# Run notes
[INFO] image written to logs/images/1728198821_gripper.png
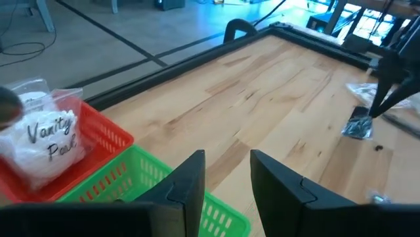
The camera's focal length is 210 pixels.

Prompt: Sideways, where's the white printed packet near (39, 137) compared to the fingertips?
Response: Left by 191 mm.

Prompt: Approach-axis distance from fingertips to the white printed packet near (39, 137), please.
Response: 104 mm.

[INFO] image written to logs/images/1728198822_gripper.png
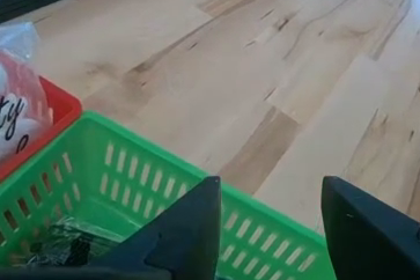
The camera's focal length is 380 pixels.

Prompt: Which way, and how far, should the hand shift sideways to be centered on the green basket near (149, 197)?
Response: Left by 60 mm.

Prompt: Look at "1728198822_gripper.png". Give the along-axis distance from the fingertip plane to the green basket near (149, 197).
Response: 74 mm.

